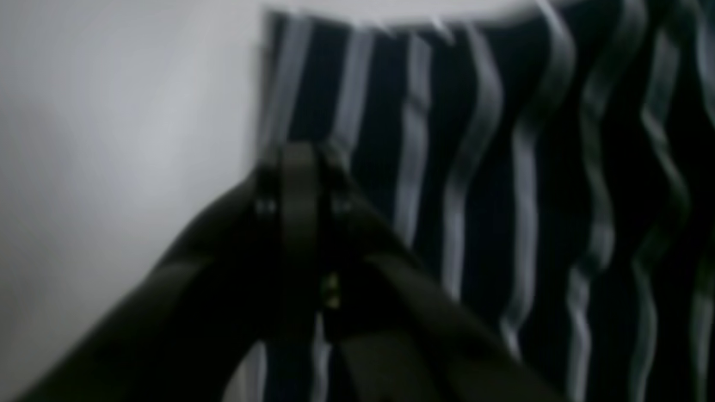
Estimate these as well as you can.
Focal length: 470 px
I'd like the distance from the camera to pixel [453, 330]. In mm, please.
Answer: 67
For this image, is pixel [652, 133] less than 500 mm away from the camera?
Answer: yes
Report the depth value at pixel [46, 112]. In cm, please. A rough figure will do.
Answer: 18
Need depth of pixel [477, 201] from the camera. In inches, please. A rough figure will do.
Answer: 8
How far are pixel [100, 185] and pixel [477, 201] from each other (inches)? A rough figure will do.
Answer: 6
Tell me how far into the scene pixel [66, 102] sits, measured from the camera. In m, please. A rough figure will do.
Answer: 0.18
